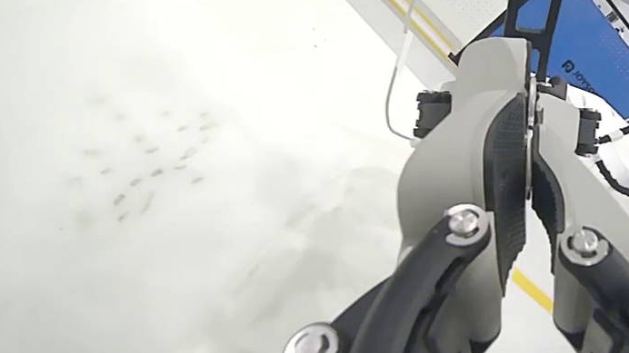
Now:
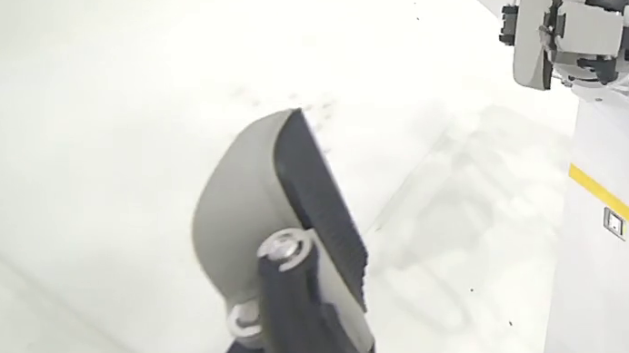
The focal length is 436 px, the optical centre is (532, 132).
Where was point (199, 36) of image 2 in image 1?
[57, 31]
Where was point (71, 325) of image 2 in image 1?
out of view
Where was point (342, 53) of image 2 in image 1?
[226, 71]
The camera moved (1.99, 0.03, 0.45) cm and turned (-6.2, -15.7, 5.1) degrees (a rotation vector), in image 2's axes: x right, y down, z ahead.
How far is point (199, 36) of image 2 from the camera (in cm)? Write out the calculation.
Same point in image 1: (57, 31)
Lens distortion: too large to triangulate
Estimated depth ~ 30.3 cm
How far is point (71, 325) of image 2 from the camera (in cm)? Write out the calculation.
Same point in image 1: out of view, so can't triangulate
Estimated depth ~ 16.9 cm
